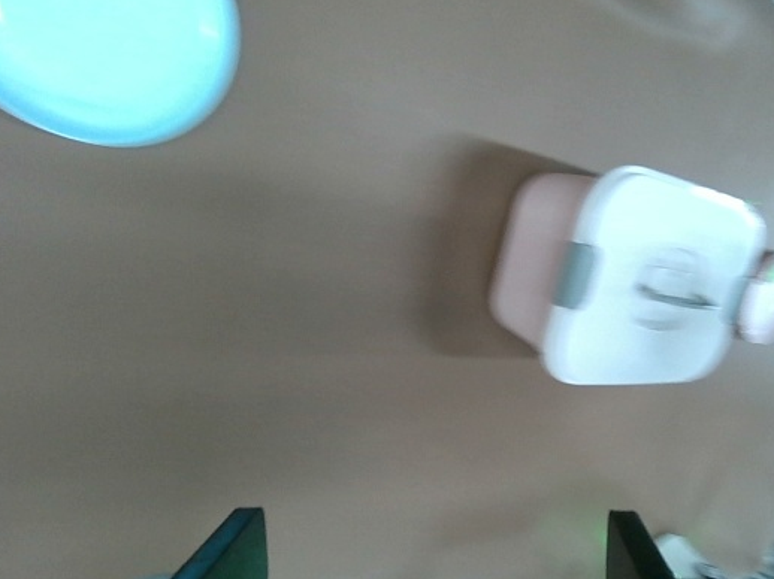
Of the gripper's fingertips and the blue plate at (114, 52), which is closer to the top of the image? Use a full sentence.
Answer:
The blue plate at (114, 52) is closer to the top edge than the gripper's fingertips.
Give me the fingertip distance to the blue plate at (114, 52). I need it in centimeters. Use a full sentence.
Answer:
The straight-line distance between the gripper tips and the blue plate is 44.7 centimetres.
